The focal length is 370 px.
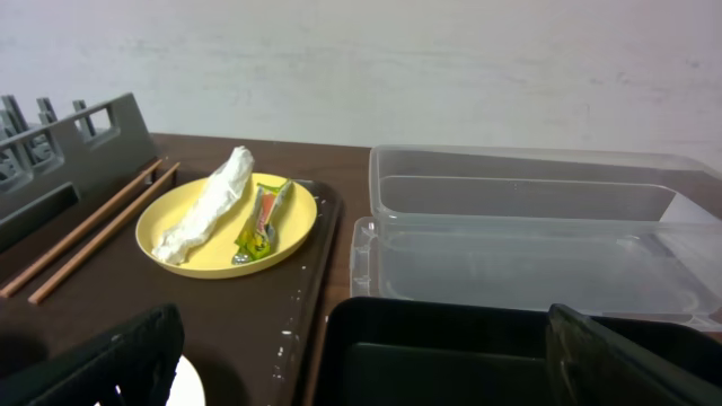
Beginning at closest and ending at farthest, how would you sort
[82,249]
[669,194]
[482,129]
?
[82,249], [669,194], [482,129]

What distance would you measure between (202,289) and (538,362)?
0.284 meters

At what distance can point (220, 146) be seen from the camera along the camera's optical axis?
608 millimetres

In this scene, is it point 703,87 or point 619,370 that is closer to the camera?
point 619,370

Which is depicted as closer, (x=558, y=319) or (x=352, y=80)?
(x=558, y=319)

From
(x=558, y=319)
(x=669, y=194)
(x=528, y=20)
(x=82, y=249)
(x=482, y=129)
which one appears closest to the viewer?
(x=558, y=319)

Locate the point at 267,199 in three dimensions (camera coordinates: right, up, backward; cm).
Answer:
(-10.2, 0.3, -41.8)

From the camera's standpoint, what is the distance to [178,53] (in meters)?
0.576

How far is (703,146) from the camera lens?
0.555m

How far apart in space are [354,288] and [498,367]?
0.431 feet

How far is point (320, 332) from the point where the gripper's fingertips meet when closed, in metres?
0.212

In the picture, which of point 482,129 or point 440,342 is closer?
point 440,342

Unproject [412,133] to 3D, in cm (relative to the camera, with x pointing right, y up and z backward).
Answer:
(8.9, 11.1, -59.8)

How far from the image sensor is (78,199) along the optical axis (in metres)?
0.429

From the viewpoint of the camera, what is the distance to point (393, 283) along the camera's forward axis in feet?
1.008

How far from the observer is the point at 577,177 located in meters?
0.380

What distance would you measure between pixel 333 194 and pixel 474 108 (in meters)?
0.269

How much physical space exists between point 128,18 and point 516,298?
658mm

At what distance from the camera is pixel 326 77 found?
570mm

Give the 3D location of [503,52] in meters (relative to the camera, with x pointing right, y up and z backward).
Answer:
(0.210, 0.214, -0.523)

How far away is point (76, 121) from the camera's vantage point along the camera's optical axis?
1.400 feet

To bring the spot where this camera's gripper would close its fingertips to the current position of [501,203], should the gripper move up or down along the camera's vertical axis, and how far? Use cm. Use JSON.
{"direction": "up", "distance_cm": 3.3}

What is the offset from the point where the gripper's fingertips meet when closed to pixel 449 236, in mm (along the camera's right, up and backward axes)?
(68, 9, -174)

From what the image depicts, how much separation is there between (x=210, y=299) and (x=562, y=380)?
293mm

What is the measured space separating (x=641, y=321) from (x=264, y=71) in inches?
21.81

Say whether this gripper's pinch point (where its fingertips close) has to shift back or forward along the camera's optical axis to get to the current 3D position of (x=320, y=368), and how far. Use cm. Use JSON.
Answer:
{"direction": "forward", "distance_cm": 14.4}

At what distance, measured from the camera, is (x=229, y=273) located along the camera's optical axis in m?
0.332
